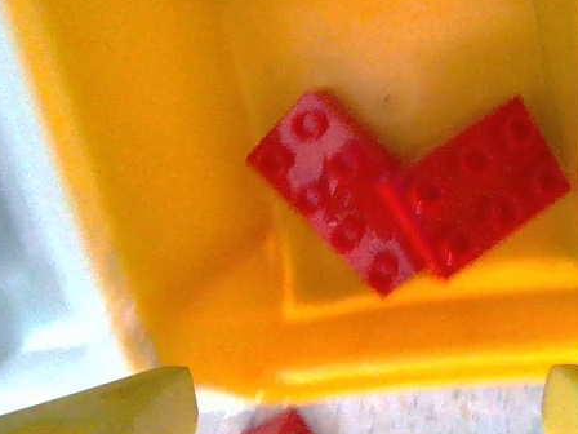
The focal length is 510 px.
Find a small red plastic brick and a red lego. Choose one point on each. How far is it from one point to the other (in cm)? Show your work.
Small red plastic brick: at (475, 190), depth ≈ 13.3 cm
Red lego: at (320, 158), depth ≈ 15.3 cm
Offset in the image plane ≈ 4.4 cm
Depth offset = 15.3 − 13.3 = 2.0 cm
Straight-line distance = √(offset in the image plane² + depth offset²) = √(4.4² + 2.0²) = 4.8 cm
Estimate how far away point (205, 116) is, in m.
0.150
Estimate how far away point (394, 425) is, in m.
0.201
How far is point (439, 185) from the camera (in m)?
0.132
